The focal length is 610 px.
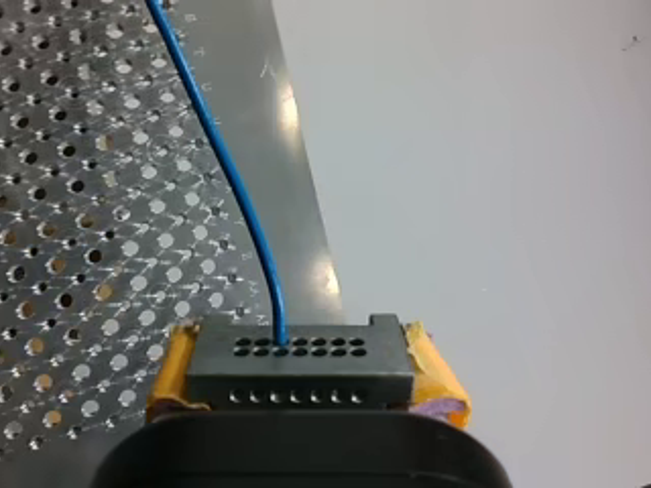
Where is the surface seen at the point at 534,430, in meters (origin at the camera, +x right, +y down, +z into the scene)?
(0.142, 0.128, 0.428)

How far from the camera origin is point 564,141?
42.7 cm

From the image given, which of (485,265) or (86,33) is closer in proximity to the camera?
(86,33)

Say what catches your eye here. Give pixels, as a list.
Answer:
- black connector [302,360]

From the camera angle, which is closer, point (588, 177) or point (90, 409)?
point (90, 409)

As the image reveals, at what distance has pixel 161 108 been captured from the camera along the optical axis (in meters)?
0.344

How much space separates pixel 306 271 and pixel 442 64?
0.163 meters

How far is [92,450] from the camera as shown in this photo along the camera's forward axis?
1.060 feet

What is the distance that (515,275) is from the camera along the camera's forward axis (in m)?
0.419

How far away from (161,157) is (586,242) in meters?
0.289

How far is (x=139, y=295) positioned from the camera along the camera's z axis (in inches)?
13.16

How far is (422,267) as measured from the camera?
40.0cm

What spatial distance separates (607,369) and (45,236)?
0.377 meters

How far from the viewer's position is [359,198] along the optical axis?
387mm

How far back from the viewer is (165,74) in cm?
34.6

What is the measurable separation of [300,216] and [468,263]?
0.122 m

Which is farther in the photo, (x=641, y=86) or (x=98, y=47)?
(x=641, y=86)

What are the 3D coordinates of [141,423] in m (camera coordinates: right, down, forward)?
(-0.102, 0.100, 0.331)
